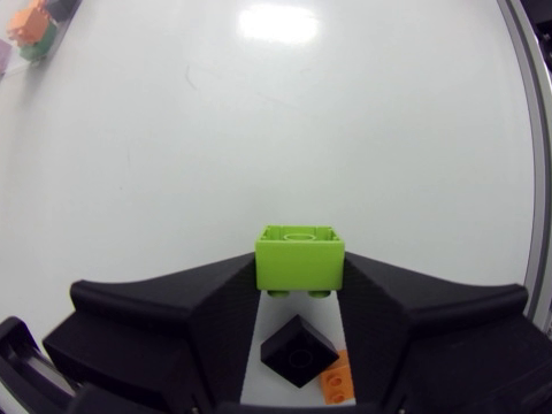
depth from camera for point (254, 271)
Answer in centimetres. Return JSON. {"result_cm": 9.7}
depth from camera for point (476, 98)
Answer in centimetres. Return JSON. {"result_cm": 15.6}
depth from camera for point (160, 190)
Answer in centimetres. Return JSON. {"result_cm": 14.6}
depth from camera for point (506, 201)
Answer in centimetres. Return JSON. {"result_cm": 15.7}
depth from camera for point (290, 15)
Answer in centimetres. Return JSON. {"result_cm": 15.0}
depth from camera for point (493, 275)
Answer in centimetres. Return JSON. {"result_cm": 15.7}
